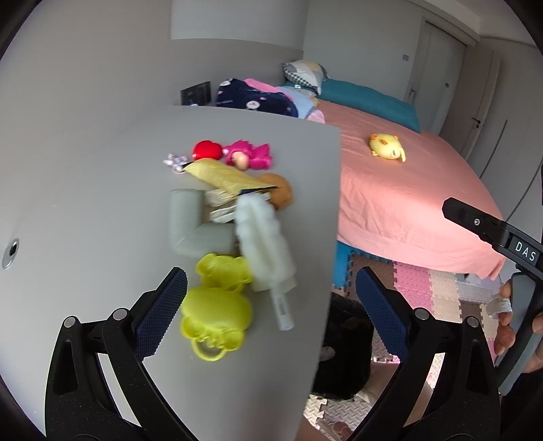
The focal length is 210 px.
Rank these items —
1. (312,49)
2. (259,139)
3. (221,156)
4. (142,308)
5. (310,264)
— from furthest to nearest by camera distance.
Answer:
1. (312,49)
2. (259,139)
3. (221,156)
4. (310,264)
5. (142,308)

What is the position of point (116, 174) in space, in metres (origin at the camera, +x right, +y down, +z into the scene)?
(-0.255, -0.069, 0.269)

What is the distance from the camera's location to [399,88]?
2169 mm

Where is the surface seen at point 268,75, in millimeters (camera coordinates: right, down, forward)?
(-30, -1004, 1243)

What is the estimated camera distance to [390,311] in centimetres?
6.9

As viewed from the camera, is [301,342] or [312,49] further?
[312,49]

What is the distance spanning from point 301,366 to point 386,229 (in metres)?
0.969

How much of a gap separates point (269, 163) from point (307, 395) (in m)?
0.266

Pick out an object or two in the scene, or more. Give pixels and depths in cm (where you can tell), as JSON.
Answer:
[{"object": "red heart", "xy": [206, 149], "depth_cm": 28.9}, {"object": "brown ball", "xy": [280, 193], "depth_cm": 22.6}, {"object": "bin", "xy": [346, 346]}, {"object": "white fluffy brush", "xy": [264, 244], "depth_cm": 15.9}, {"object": "yellow plastic toy", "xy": [217, 312], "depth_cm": 12.9}, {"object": "yellow bag", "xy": [223, 176], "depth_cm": 21.3}]

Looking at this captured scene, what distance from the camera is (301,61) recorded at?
1625 mm

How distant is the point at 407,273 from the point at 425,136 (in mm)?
1434

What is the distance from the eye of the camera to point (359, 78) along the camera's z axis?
226.5 cm

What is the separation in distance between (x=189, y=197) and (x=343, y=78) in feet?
10.049

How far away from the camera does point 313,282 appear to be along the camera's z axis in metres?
0.181

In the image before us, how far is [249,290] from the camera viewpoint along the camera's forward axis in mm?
172

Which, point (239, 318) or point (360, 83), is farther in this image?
point (360, 83)

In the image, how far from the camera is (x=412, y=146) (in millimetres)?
1223

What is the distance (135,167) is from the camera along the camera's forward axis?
0.284 m
